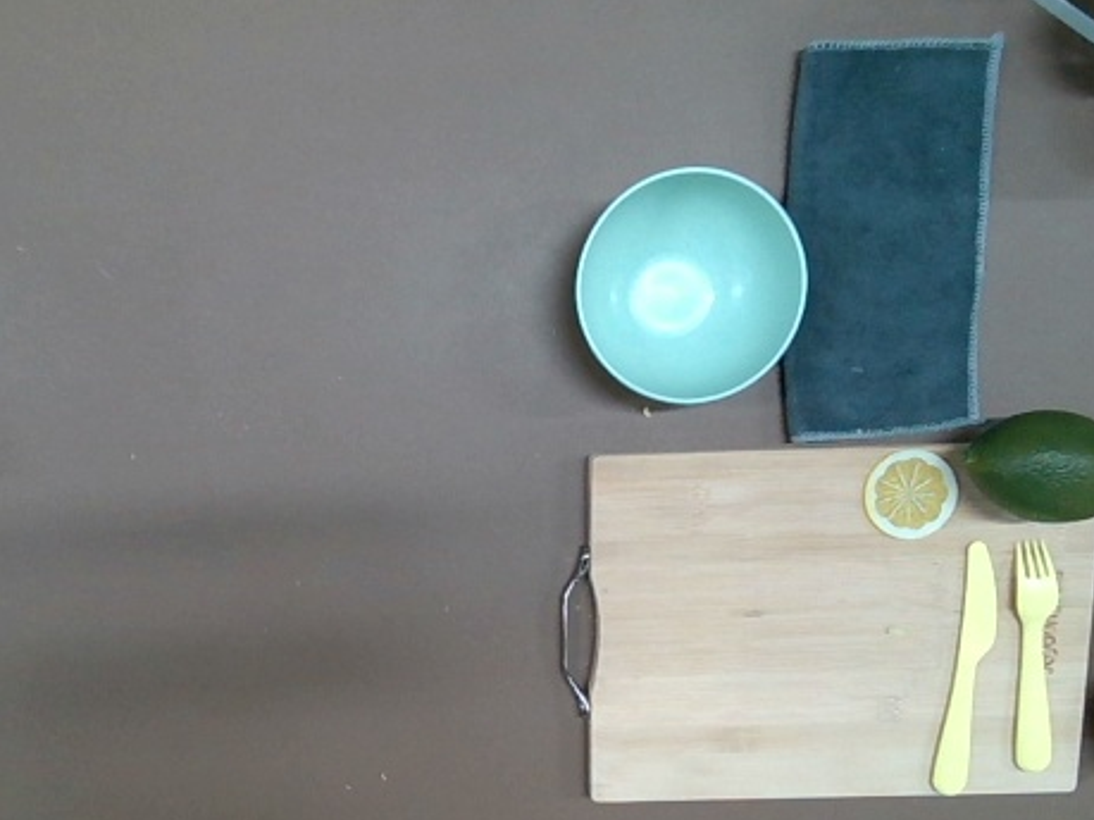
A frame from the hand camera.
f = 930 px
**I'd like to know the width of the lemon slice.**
0.057 m

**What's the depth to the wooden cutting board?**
0.608 m

